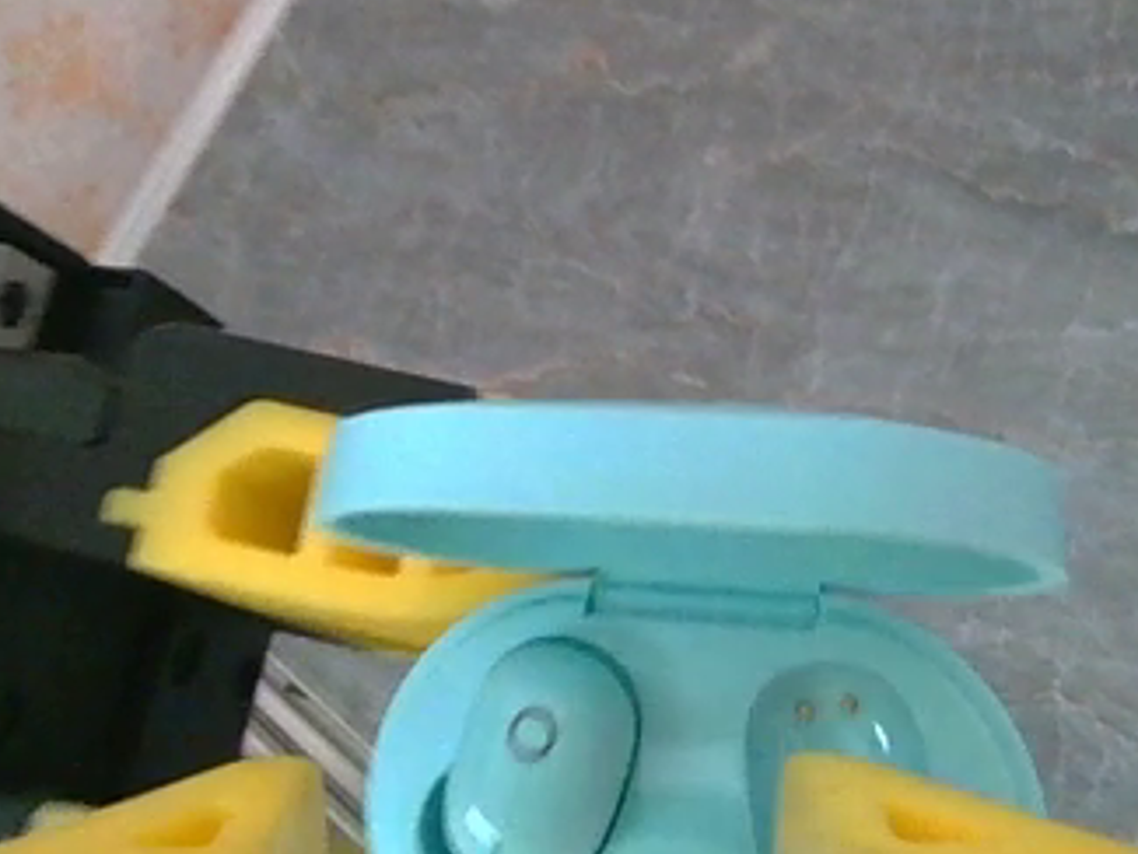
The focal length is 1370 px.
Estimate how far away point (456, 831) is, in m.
0.118
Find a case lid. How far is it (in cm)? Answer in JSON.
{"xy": [628, 491], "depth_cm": 9.2}
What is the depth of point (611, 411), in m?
0.093
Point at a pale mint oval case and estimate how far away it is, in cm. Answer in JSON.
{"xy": [576, 771], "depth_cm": 11.7}
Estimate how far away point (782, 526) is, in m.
0.090
